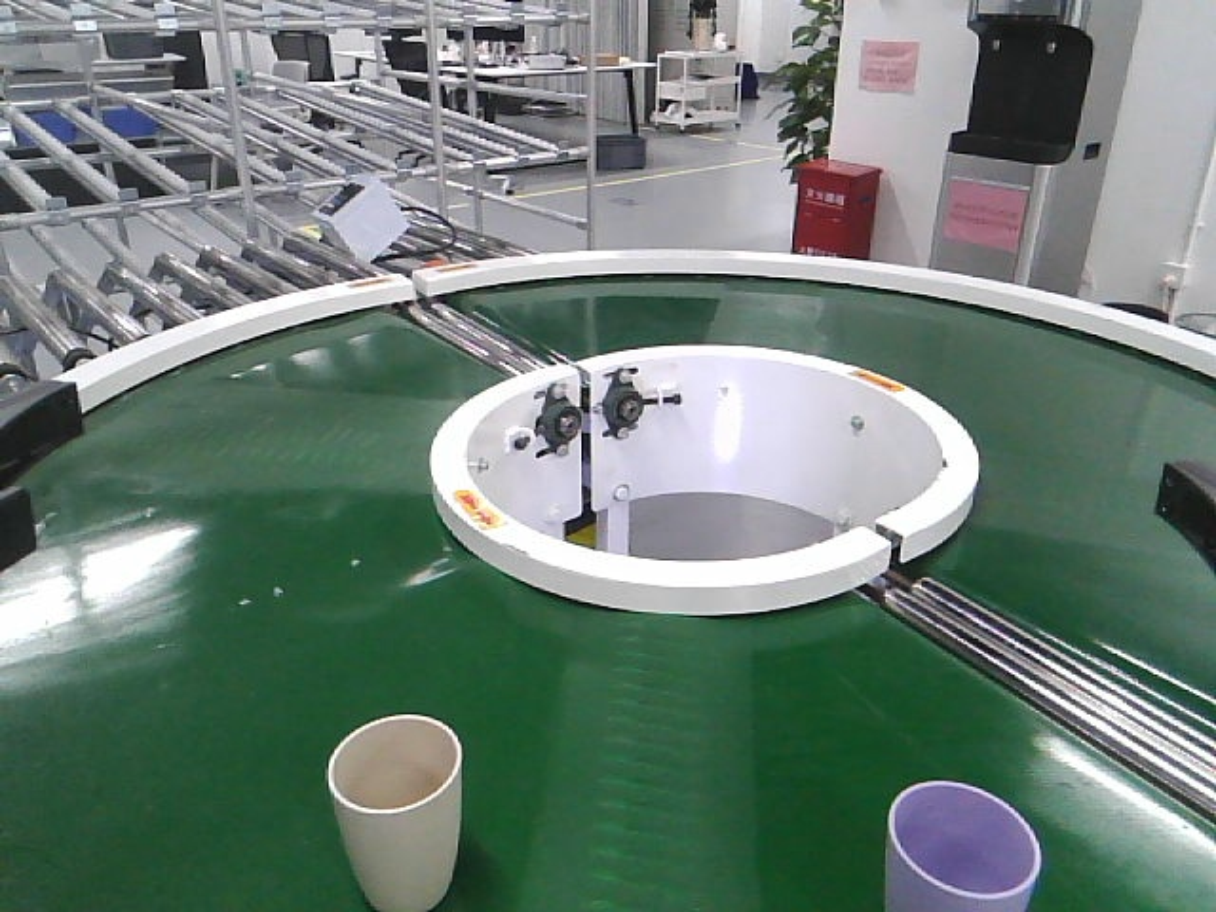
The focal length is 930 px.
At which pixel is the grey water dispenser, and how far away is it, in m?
(1021, 196), 3.284 m
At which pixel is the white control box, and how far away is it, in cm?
(365, 223), 207.8 cm
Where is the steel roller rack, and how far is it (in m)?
(228, 152), 2.380 m
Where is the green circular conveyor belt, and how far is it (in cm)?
(217, 574), 93.6 cm
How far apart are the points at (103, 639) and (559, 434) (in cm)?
60.6
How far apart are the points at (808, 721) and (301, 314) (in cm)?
115.0
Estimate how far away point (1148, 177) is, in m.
3.293
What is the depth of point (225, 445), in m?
1.185
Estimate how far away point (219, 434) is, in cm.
121.6
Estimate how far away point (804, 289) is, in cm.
179.1
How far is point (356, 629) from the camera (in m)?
0.853
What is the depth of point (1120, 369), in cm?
146.8
